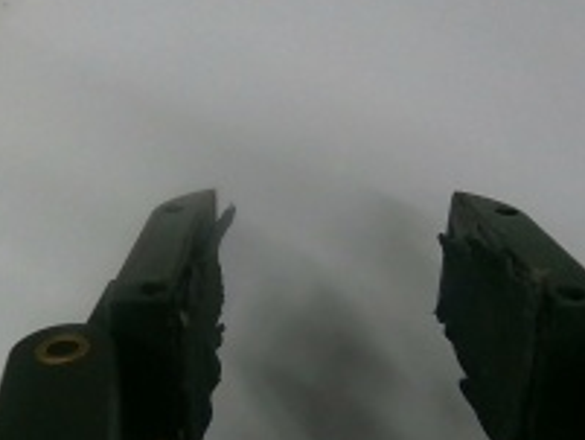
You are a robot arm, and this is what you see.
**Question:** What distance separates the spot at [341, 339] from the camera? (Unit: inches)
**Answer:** It's 4.9 inches away.

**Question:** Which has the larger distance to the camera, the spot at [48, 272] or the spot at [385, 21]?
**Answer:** The spot at [385, 21] is more distant.

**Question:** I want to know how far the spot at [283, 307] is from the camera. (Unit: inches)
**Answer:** Looks like 5.0 inches.

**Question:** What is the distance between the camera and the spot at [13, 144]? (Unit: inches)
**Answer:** Roughly 5.4 inches.

